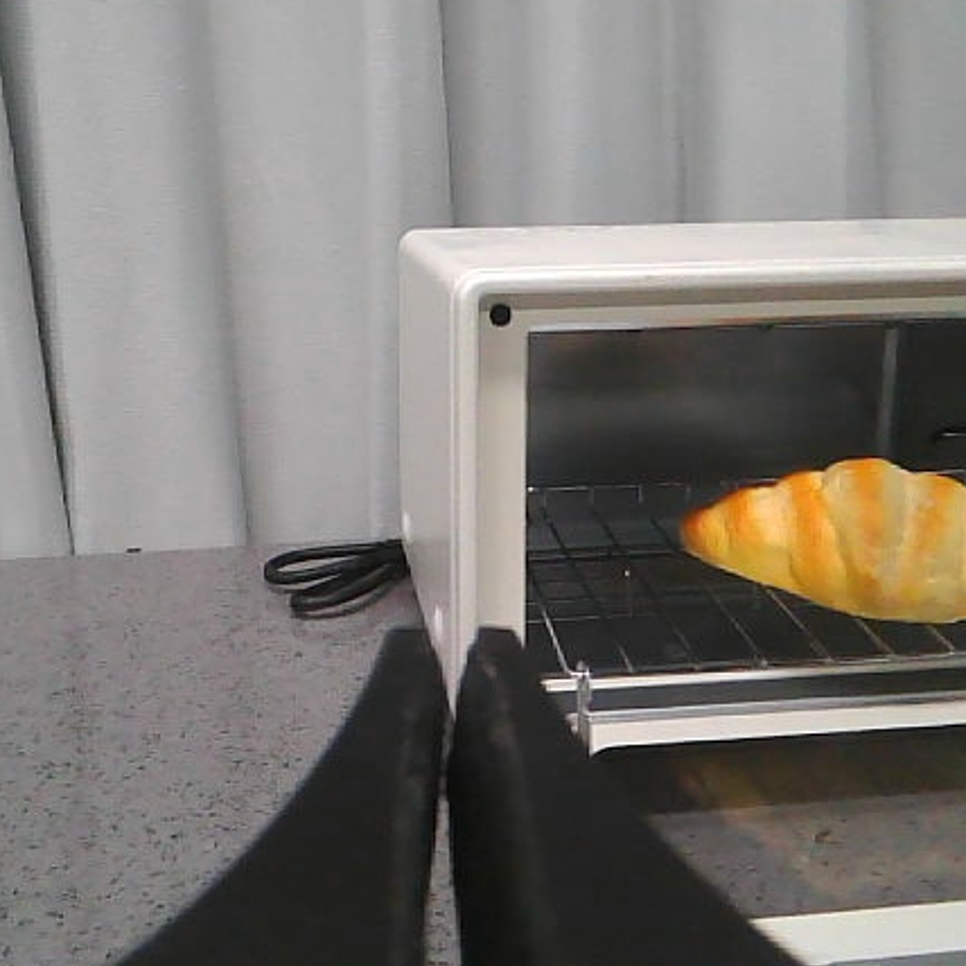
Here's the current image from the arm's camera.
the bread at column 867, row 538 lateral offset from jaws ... Right 152 mm.
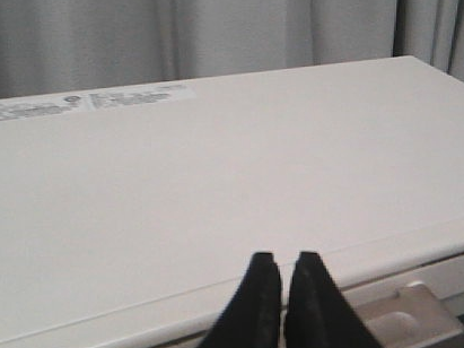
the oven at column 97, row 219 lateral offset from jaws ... Left 72 mm.
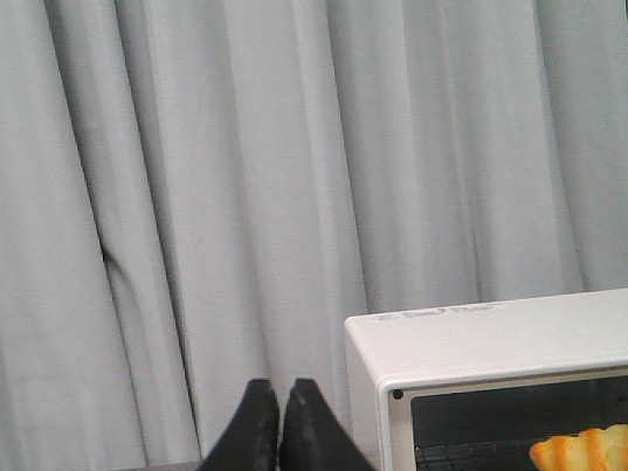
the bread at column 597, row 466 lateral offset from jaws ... Right 230 mm.
